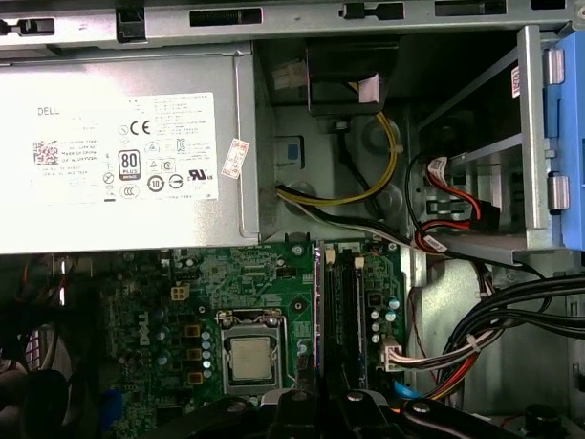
Q: Along the viewing direction, how far away is the spot at pixel column 125, row 372 (inches)?
A: 11.6
Q: Tell me how far it is between the spot at pixel column 127, row 120 and the spot at pixel column 407, row 42. Use inches.
A: 4.7
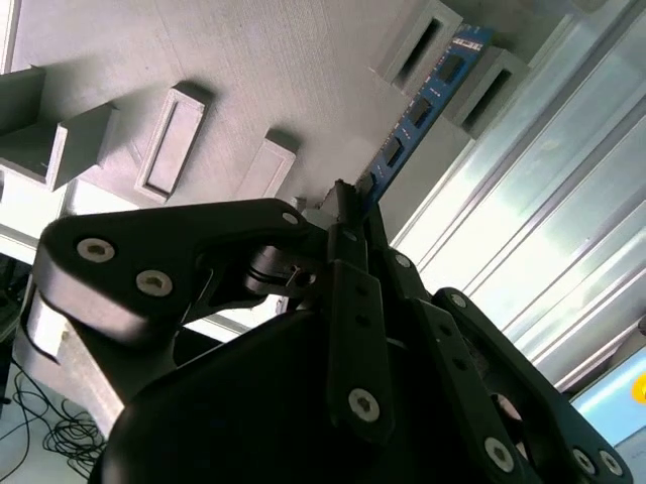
Q: Along the viewing direction, how far away is the spot at pixel column 490, row 461 (inches)?
A: 2.5
Q: Tell me how far it is between the spot at pixel column 490, row 461 and the spot at pixel column 350, row 129. Use inches.
A: 6.3
